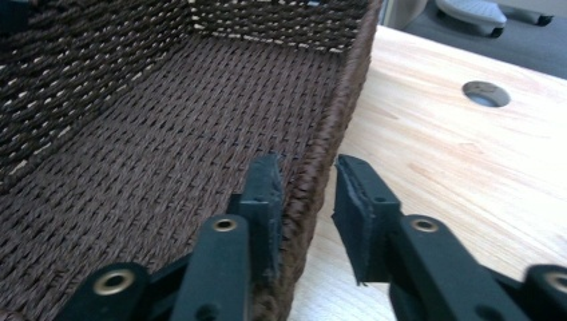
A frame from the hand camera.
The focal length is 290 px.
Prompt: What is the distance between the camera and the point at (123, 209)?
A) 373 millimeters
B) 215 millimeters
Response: B

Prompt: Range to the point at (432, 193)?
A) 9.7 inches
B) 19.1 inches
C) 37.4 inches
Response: A

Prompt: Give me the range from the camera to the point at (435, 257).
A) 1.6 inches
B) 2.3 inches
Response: B

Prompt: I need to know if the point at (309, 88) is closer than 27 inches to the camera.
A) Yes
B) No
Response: A

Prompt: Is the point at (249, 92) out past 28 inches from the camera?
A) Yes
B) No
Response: B

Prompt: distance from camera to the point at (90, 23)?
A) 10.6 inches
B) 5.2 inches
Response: A

